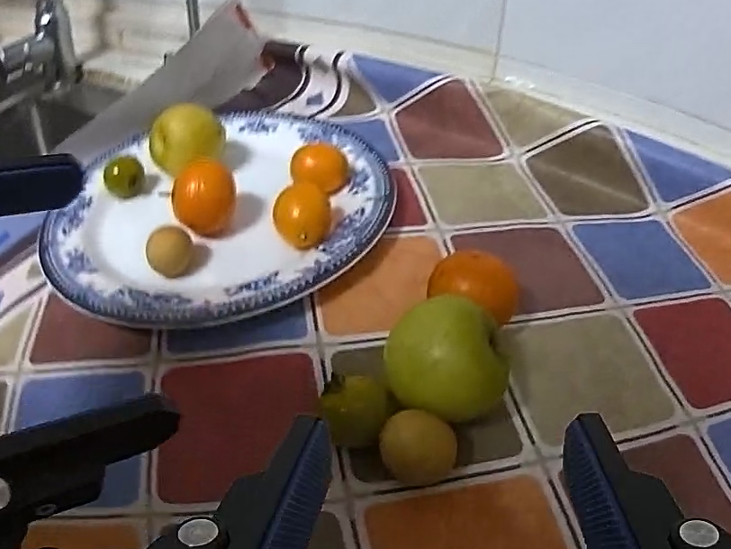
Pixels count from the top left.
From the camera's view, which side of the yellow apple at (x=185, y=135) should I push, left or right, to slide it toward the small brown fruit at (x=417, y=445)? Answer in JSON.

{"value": "left"}

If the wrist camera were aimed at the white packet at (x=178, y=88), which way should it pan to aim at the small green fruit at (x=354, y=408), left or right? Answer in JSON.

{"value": "right"}

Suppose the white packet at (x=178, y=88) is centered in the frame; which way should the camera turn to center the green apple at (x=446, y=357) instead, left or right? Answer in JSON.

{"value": "right"}

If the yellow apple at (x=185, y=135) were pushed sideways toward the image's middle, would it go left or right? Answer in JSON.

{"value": "right"}

